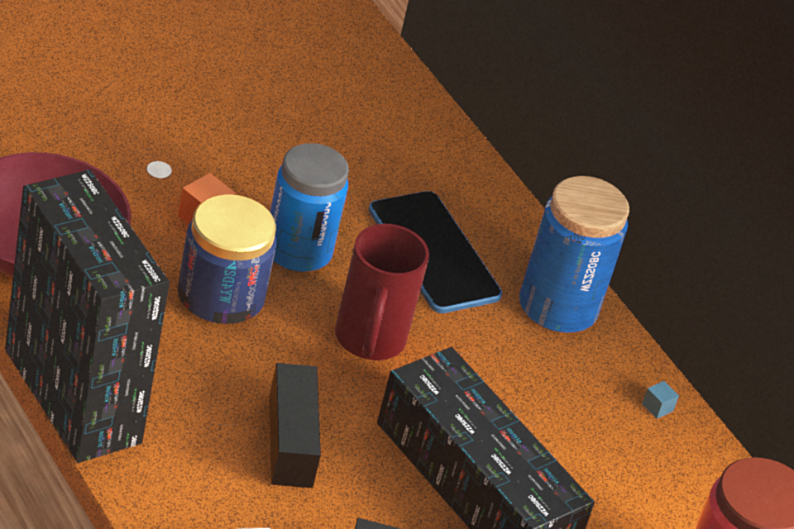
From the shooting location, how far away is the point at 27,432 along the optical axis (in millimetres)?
3265

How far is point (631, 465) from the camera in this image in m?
2.27

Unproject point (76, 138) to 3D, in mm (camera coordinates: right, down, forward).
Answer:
(-312, -123, 2459)

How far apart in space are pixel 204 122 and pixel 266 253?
28.4cm

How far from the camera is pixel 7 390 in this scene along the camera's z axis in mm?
3312

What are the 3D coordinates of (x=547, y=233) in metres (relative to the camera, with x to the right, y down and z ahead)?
(0.139, -0.029, 2.319)

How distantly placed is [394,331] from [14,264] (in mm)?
355

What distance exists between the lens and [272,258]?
2.28 meters

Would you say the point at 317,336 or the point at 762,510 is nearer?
the point at 762,510

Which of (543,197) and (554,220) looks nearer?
(554,220)

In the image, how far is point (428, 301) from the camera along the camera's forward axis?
2375 millimetres

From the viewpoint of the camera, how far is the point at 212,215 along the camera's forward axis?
2270 millimetres

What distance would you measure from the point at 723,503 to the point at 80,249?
0.56 m

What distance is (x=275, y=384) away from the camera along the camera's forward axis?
7.258 ft

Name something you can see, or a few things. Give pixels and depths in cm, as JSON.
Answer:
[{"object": "jar", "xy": [227, 259], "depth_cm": 225.3}, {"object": "mug", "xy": [381, 291], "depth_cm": 224.0}]

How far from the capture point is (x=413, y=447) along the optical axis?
2213 millimetres

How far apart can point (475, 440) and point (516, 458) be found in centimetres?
3.8

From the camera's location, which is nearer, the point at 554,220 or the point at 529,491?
the point at 529,491
